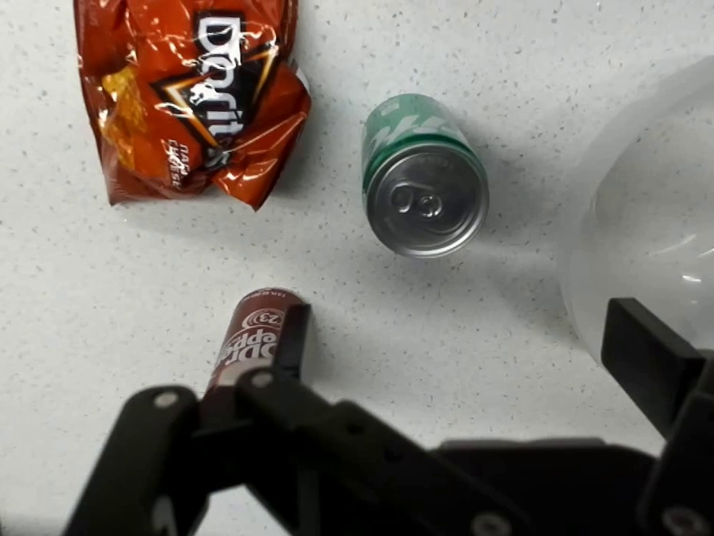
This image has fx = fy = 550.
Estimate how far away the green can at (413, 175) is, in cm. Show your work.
True size ~ 5.2 cm
Edges: (361, 181), (485, 169)
Apparent size = sqrt((485 - 361)**2 + (181 - 169)**2) = 125 px
Distance from the camera = focal length * true size / apparent size = 550 * 5.2 / 125 = 22.9 cm
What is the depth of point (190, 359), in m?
0.40
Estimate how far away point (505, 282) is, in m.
0.37
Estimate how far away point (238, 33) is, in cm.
26.2
